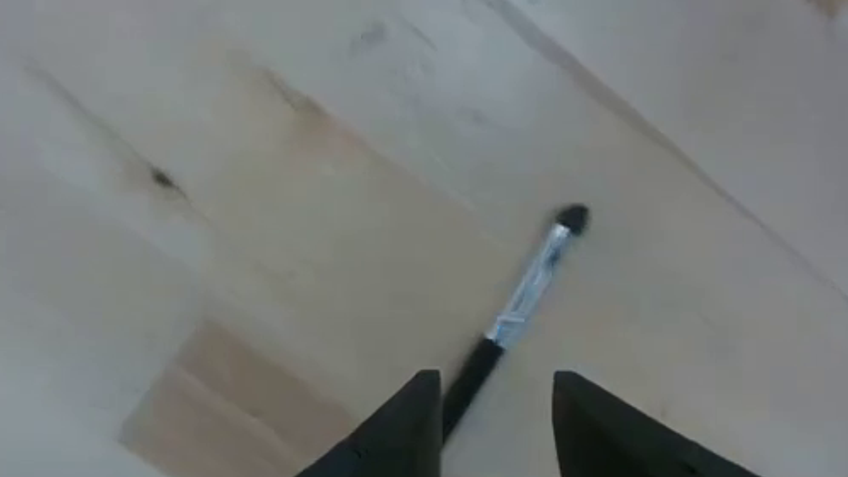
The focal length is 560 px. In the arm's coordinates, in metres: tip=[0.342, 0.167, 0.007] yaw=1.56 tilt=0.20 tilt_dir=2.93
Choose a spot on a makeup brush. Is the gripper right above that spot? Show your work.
Makeup brush: pixel (520, 309)
Spot straight below the gripper: (486, 360)
Error right in the picture ~ 0.008 m
Error up in the picture ~ 0.012 m
Picture right, in the arm's axes = (cos(yaw), sin(yaw)) = (cos(1.56), sin(1.56)) = (0.011, 1.000)
Picture up, in the arm's axes = (-sin(yaw), cos(yaw)) = (-1.000, 0.011)
Move = error right * picture right + error up * picture up = 0.008 * (0.011, 1.000) + 0.012 * (-1.000, 0.011) = (-0.012, 0.008) m
New position = tip + move = (0.342, 0.167) + (-0.012, 0.008) = (0.330, 0.175) m
Length of the move = sqrt((-0.012)**2 + 0.008**2) = 0.014 m
Lined up (within 0.02 m)? 0.014 < 0.02, so yes
